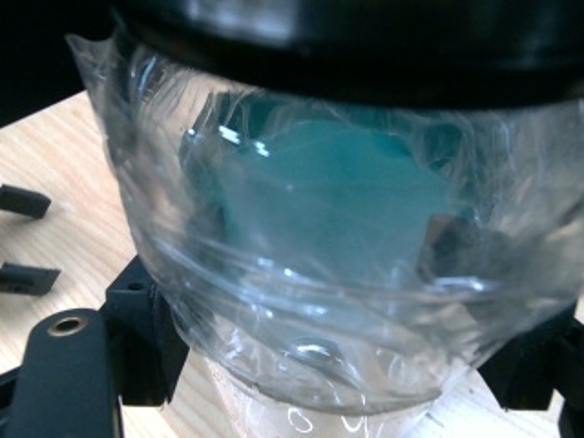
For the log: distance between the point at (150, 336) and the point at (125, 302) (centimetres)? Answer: 0.8
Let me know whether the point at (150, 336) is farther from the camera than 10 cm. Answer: no
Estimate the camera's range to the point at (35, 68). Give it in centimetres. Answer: 99.3
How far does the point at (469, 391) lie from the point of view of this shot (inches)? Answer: 10.0
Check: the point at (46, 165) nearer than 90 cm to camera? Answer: yes
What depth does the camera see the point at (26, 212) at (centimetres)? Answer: 35.6
